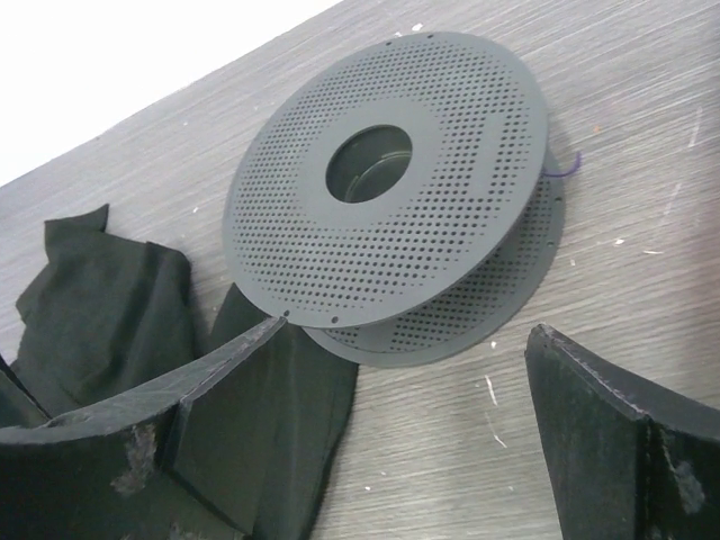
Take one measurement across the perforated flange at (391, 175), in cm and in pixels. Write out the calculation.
Real size: about 19.2 cm
Edges: (236, 282), (533, 79)
Apparent size = sqrt((533 - 236)^2 + (282 - 79)^2) = 360 px
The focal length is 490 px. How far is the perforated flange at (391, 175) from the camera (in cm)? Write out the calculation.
Distance = focal length * real size / apparent size = 490 * 19.2 / 360 = 26.1 cm
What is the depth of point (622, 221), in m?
0.266
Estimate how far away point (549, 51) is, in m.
0.346
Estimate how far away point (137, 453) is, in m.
0.070
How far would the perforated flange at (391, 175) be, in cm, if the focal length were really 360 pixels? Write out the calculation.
Distance = focal length * real size / apparent size = 360 * 19.2 / 360 = 19.2 cm
